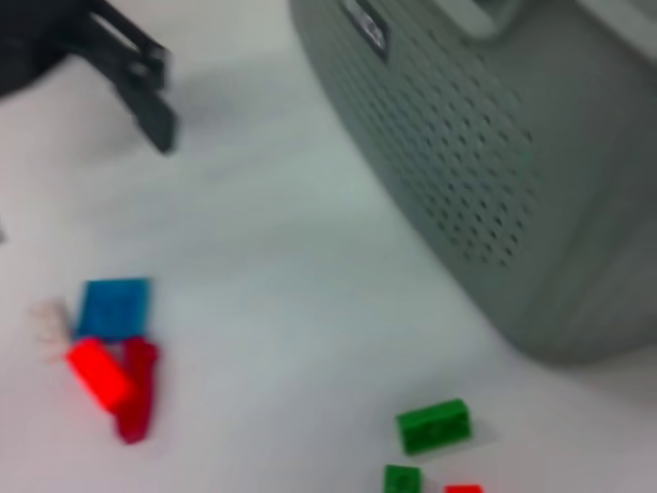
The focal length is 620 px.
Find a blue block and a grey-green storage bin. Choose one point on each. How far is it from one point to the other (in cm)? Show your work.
Blue block: pixel (115, 307), depth: about 32.3 cm
Grey-green storage bin: pixel (505, 122), depth: about 21.8 cm
Offset across the image: about 18.8 cm
Depth offset = 32.3 - 21.8 = 10.5 cm
Straight-line distance = sqrt(offset across the image^2 + depth offset^2) = sqrt(18.8^2 + 10.5^2) = 21.5 cm
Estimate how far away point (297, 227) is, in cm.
35.8
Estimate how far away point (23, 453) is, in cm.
29.1
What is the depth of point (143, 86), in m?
0.318
